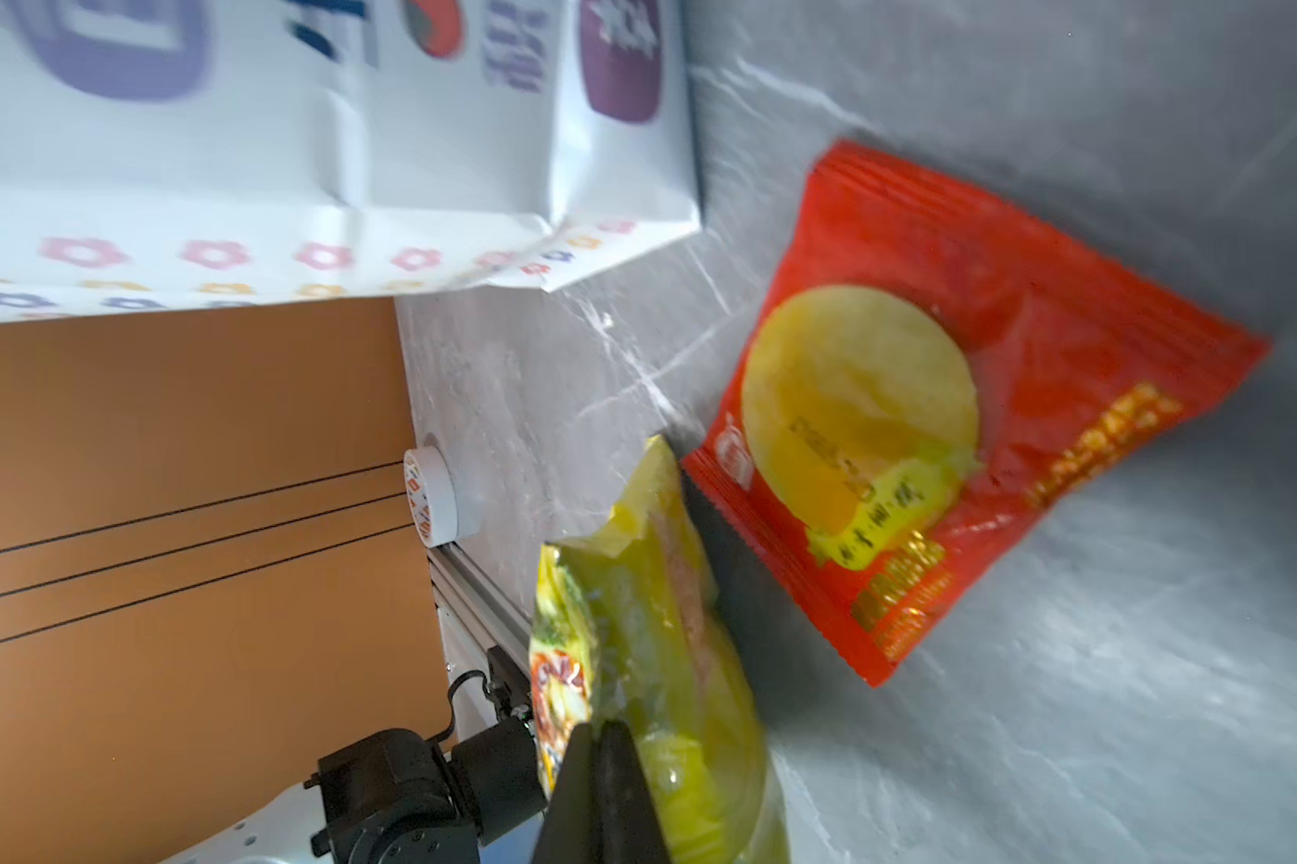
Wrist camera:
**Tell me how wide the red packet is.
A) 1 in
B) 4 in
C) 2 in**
B

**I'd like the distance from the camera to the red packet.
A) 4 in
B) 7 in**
A

